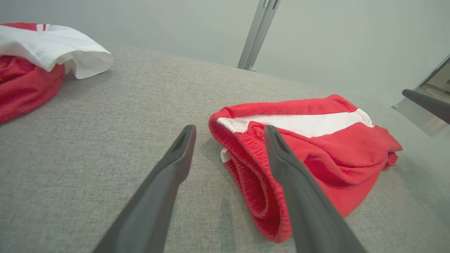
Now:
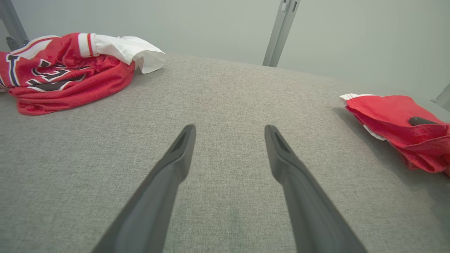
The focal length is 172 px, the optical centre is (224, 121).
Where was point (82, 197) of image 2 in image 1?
out of view
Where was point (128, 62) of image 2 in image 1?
[48, 68]
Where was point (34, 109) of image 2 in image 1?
out of view
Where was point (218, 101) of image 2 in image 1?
[182, 123]
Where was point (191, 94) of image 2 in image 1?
[145, 112]
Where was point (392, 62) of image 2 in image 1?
[363, 69]
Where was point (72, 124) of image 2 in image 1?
out of view
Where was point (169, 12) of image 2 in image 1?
out of view
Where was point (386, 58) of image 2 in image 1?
[358, 65]
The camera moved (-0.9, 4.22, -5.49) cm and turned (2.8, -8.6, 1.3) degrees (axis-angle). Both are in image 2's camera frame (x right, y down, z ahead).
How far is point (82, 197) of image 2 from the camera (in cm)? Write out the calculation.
Same point in image 1: out of view, so can't triangulate
Depth ~ 13.6 cm
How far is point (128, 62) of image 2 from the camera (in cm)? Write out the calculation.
Same point in image 1: (48, 68)
Lens distortion: too large to triangulate
Depth ~ 22.5 cm
